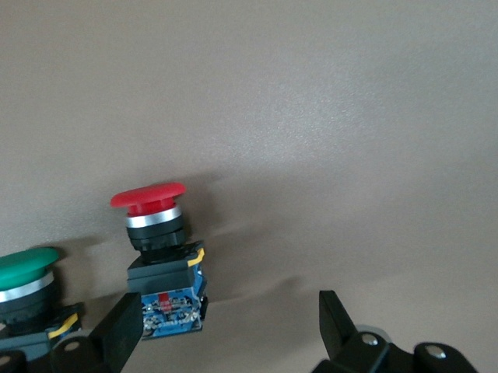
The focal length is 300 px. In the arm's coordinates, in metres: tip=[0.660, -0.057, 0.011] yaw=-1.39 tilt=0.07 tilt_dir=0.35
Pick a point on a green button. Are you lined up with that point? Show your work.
Green button: at (23, 267)
Going straight down, the gripper lands at: (233, 283)
Gap right in the picture: about -0.107 m
Gap up in the picture: about 0.020 m
Picture right, in the arm's axes = (cos(yaw), sin(yaw)) = (cos(-1.39), sin(-1.39)) = (0.180, -0.984)
Picture up, in the arm's axes = (-sin(yaw), cos(yaw)) = (0.984, 0.180)
Move = gap right * picture right + gap up * picture up = -0.107 * (0.180, -0.984) + 0.020 * (0.984, 0.180) = (0.000, 0.109) m
Goal = tip + move = (0.660, -0.057) + (0.000, 0.109) = (0.660, 0.052) m
Length of the move = sqrt(0.000^2 + 0.109^2) = 0.109 m
Lined up (within 0.02 m)? 0.109 >= 0.02, so no
